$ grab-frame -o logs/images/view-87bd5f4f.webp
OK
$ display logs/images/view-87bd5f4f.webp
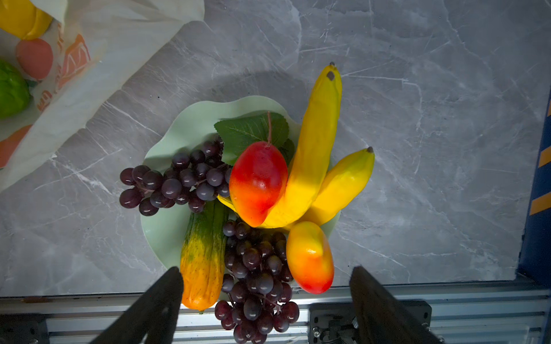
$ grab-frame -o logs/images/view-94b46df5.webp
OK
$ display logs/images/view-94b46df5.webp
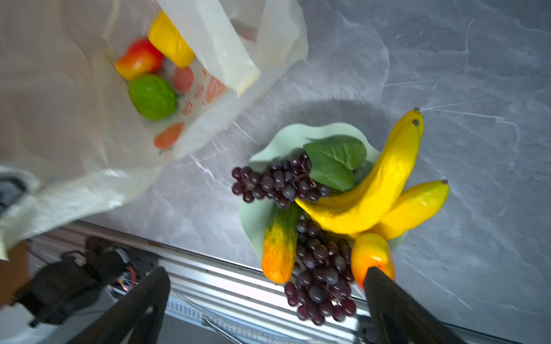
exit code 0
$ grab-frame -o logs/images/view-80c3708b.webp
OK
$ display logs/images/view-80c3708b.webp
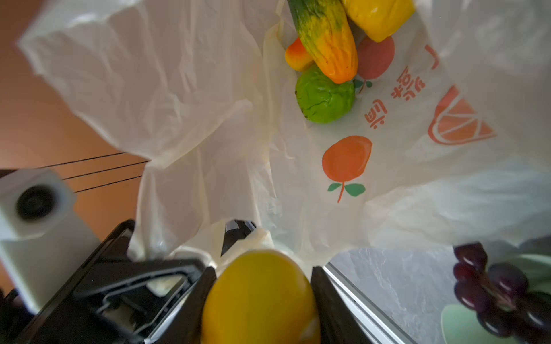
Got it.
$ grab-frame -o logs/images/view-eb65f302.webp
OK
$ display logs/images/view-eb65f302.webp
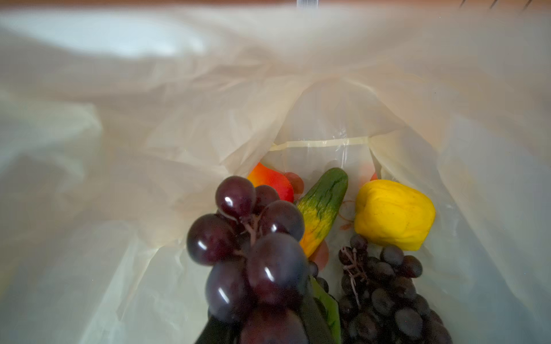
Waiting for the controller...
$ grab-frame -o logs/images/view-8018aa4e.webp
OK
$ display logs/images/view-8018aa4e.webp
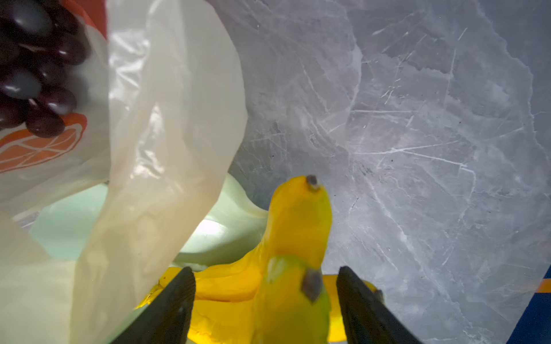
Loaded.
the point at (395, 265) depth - 24 cm
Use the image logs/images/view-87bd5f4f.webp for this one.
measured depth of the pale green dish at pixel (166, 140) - 20 cm
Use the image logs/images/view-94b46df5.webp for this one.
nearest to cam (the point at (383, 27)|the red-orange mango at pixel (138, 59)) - the point at (383, 27)
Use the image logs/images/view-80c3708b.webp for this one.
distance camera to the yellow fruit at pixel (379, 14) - 17 cm
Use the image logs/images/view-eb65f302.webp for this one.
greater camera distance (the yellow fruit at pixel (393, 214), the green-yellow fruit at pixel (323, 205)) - the green-yellow fruit
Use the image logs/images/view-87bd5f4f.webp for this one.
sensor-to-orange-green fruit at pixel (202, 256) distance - 20 cm
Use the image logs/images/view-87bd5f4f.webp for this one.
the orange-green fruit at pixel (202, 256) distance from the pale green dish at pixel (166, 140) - 12 cm
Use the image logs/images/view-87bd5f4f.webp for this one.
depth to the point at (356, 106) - 27 cm
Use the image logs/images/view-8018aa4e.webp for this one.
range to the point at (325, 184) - 20 cm
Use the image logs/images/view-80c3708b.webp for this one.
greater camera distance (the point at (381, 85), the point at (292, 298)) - the point at (381, 85)
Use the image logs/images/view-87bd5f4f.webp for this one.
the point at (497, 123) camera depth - 28 cm
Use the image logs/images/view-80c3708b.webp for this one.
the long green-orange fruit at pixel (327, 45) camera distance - 18 cm
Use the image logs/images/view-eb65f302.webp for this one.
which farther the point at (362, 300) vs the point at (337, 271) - the point at (337, 271)
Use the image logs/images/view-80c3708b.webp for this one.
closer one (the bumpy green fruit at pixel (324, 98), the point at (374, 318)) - the bumpy green fruit at pixel (324, 98)
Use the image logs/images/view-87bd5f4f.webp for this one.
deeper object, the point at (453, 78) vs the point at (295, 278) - the point at (453, 78)
